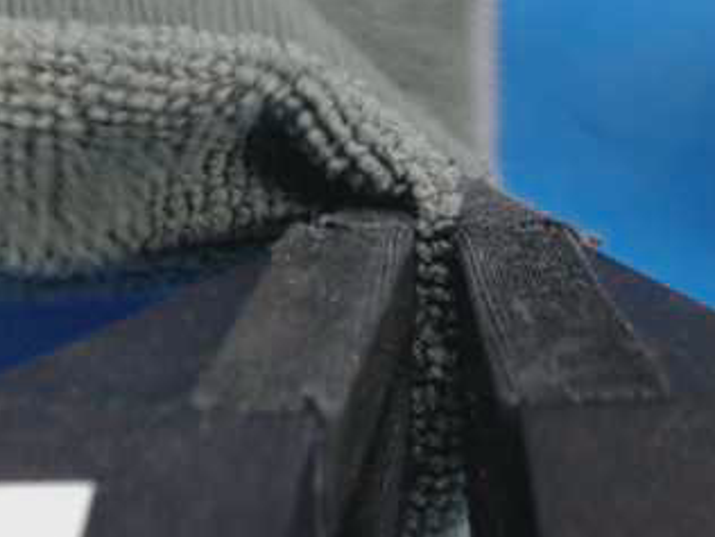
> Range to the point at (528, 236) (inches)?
Approx. 5.4 in
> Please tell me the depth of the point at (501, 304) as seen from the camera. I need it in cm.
Approx. 11.6 cm
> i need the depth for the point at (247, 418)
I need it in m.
Approx. 0.096 m
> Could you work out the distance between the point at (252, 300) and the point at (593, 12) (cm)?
Approx. 19.3 cm
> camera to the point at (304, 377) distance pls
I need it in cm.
Approx. 10.4 cm
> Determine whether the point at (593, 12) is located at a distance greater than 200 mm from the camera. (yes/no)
Yes
